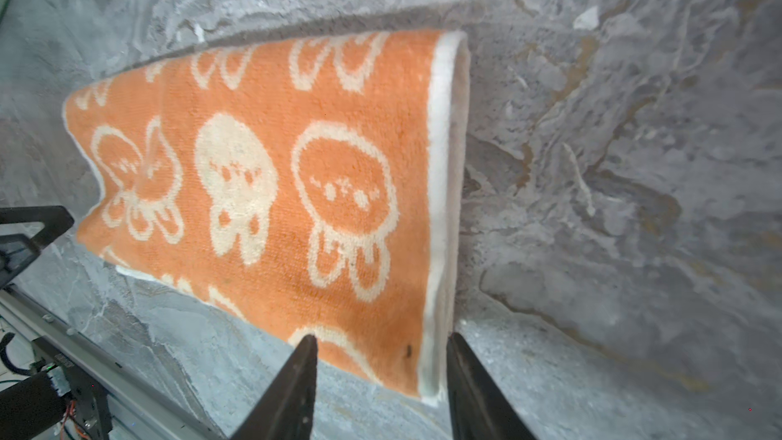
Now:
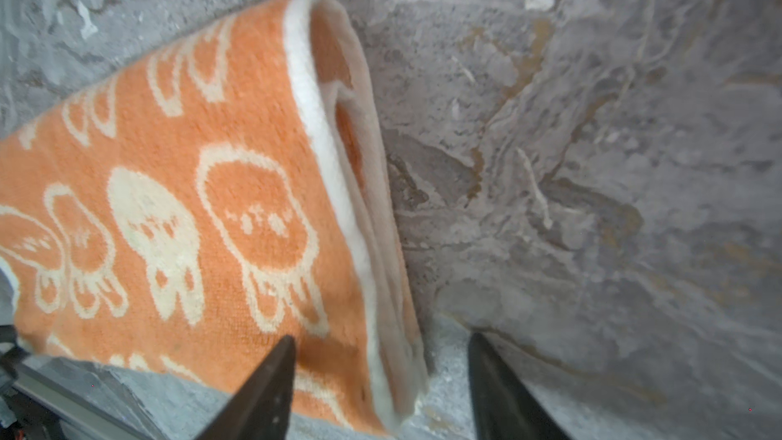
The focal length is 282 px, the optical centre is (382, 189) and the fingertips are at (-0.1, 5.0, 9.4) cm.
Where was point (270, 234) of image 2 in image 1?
[352, 204]
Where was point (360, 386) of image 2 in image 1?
[406, 345]
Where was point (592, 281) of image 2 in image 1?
[632, 266]
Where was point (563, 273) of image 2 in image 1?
[605, 258]
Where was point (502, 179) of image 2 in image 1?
[549, 170]
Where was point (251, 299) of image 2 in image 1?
[312, 255]
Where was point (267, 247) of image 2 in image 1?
[347, 214]
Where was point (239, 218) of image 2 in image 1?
[323, 186]
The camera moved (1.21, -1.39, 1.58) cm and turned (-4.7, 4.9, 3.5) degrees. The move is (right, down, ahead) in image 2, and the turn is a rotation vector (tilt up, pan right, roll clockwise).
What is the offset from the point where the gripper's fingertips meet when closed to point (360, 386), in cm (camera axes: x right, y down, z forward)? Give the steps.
Same point in image 1: (406, 345)
Lens distortion: small
With the camera's turn undone = (406, 345) rotated by (4.7, -4.9, -3.5) degrees = (390, 314)
Parallax in y = 314 - 386 = -72 px
Pixels from centre = 314 - 189 = 125 px
Depth = (focal length × move down - pixels from centre × move ahead) / parallax = (282 × (-1.39) - 125 × 1.58) / (-72) = (-391.98 - 197.5) / (-72) = -589.48 / (-72) = 8.2 cm
Right of the camera ≈ -0.6 cm
Down from the camera ≈ 5.4 cm
From the fingertips = (right, down, depth) - fingertips = (-0.6, 5.4, 8.2) - (-0.1, 5.0, 9.4) = (-0.5, 0.4, -1.2) cm
Is that point where the fingertips would close? yes
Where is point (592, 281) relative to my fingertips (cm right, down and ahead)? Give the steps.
Same point in image 1: (632, 266)
Lens distortion: small
With the camera's turn undone = (632, 266) rotated by (4.7, -4.9, -3.5) degrees = (592, 224)
Parallax in y = 224 - 281 = -57 px
Pixels from centre = 224 - 189 = 35 px
Depth = (focal length × move down - pixels from centre × move ahead) / parallax = (282 × (-1.39) - 35 × 1.58) / (-57) = (-391.98 - 55.3) / (-57) = -447.28 / (-57) = 7.8 cm
Right of the camera ≈ 5.9 cm
Down from the camera ≈ 2.4 cm
From the fingertips = (right, down, depth) - fingertips = (5.9, 2.4, 7.8) - (-0.1, 5.0, 9.4) = (6.0, -2.6, -1.6) cm
Is that point where the fingertips would close? no
